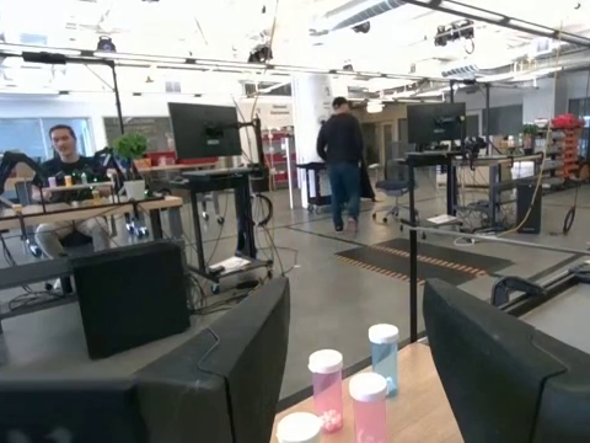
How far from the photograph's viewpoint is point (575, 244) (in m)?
2.738

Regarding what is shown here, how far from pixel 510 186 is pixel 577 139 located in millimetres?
1318

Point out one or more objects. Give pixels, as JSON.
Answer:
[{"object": "person", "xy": [341, 145]}]

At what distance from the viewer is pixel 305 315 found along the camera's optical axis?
2405 millimetres

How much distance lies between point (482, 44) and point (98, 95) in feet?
13.552

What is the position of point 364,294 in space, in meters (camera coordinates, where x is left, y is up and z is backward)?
(-0.455, -0.476, -2.563)

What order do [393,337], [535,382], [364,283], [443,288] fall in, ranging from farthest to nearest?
[364,283], [393,337], [443,288], [535,382]

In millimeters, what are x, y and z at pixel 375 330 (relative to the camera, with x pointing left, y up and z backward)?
(-73, -98, -352)

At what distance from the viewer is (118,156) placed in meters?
2.453

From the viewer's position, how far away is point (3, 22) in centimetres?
365.5

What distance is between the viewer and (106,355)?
2.214 meters

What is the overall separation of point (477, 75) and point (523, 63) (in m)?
0.501

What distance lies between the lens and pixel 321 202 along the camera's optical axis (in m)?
4.589

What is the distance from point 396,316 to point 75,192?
77.84 inches

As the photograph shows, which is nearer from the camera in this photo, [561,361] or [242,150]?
[561,361]

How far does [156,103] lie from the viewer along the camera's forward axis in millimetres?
4281

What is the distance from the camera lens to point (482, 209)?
134.59 inches

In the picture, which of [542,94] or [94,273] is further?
[542,94]
